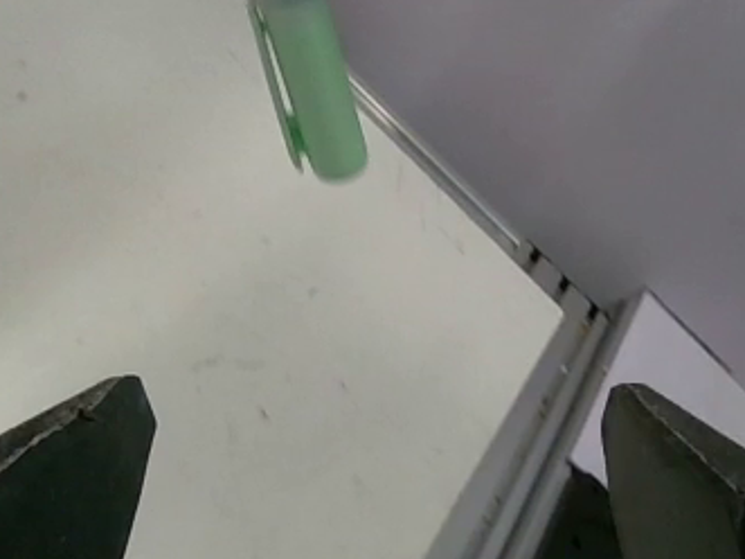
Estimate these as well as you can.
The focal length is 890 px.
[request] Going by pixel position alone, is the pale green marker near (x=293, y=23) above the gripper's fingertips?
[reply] yes
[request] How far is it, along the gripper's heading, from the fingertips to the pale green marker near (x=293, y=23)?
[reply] 8.6 centimeters
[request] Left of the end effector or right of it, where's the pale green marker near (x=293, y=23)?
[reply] left
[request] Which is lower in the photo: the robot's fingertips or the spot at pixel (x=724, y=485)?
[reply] the spot at pixel (x=724, y=485)
